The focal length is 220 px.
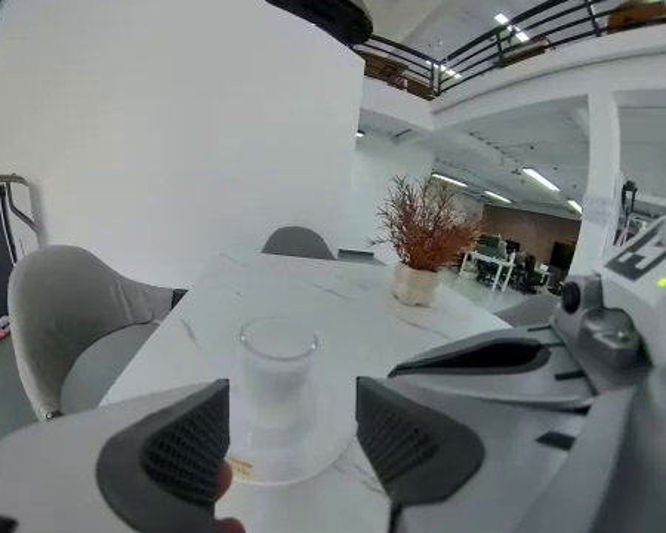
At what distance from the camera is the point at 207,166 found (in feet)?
4.138

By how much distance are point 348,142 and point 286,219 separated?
0.685 meters

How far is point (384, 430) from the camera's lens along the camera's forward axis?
0.240ft

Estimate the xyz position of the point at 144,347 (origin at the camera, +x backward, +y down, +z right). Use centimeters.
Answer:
(-19.2, 9.5, -21.4)

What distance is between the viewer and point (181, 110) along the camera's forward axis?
1.106 meters

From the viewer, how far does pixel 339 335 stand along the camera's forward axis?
1.078ft

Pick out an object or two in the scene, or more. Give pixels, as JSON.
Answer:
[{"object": "cup", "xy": [278, 388]}]

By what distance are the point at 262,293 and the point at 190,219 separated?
51.64 inches

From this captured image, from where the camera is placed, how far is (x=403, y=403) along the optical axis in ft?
0.224

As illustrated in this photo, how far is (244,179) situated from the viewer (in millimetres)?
1343

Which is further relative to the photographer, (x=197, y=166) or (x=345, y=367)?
(x=197, y=166)

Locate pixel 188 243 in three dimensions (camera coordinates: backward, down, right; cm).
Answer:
(-138.1, -17.0, -102.4)

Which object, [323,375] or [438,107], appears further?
[438,107]

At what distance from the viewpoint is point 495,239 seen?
4546mm

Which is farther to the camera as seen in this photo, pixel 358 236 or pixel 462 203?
pixel 462 203

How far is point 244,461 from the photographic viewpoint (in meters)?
0.121

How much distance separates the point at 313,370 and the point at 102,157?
2.068 m

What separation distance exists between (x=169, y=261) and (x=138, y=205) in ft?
1.598
